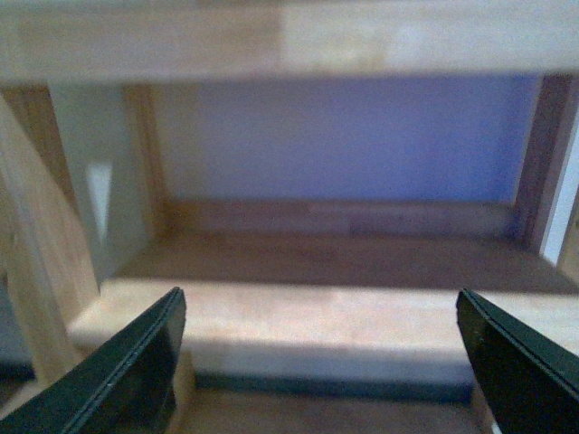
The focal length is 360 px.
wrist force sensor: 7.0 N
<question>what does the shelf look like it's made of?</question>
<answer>wood, by the look of it</answer>
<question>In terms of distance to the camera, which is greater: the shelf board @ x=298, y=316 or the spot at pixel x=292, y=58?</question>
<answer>the shelf board @ x=298, y=316</answer>
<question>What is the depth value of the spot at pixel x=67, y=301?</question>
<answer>0.389m</answer>
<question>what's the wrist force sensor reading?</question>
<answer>7.0 N</answer>
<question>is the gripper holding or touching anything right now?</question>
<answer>no, there's nothing between its fingers and it doesn't seem to be touching anything.</answer>
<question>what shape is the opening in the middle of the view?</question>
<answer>it's roughly a wide rectangle.</answer>
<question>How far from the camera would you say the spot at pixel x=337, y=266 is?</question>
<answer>0.526m</answer>
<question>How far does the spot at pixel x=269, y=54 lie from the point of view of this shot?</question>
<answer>0.233m</answer>
